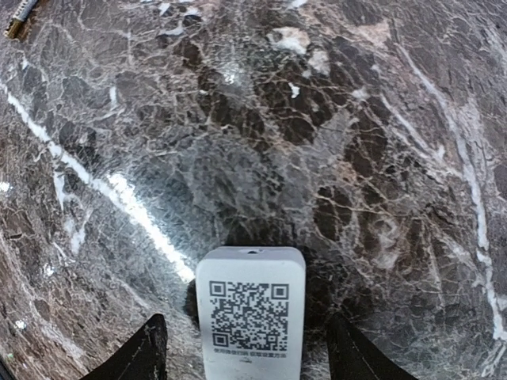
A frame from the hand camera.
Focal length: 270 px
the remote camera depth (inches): 3
